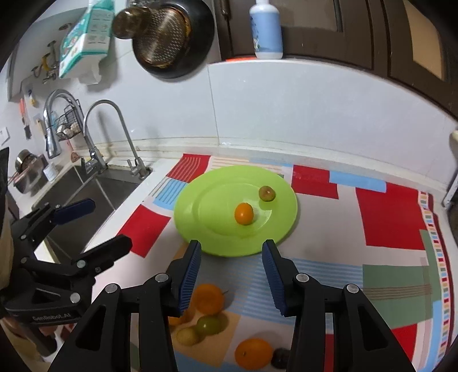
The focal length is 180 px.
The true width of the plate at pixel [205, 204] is 0.212 m.
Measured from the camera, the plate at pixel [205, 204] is 0.328 m away.
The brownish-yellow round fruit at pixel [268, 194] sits 0.309 m from the camera.
